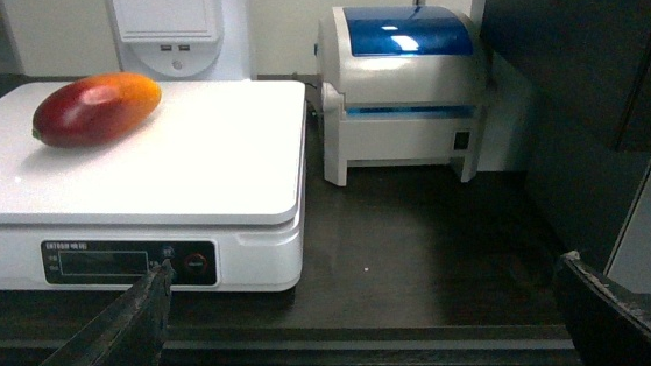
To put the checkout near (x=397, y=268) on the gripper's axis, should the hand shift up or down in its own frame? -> down
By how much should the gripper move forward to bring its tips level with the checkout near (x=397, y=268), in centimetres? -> 24.3 centimeters
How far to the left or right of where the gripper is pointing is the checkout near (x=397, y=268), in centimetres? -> right: 6.5 centimeters
